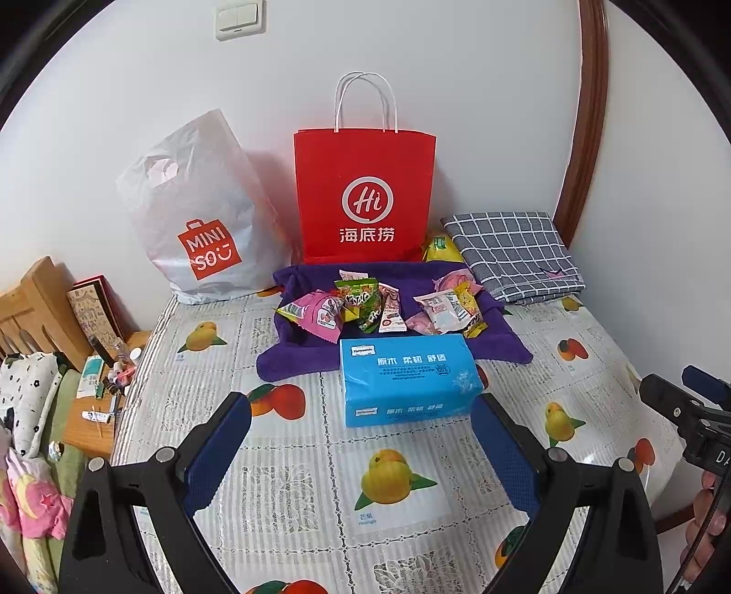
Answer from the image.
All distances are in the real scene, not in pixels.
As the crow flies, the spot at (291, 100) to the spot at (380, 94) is 0.160 m.
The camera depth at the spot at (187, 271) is 0.406 m.
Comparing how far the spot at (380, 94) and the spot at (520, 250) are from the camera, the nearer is the spot at (380, 94).
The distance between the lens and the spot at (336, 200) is 0.424 m.
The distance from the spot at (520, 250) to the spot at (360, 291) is 0.408 m.
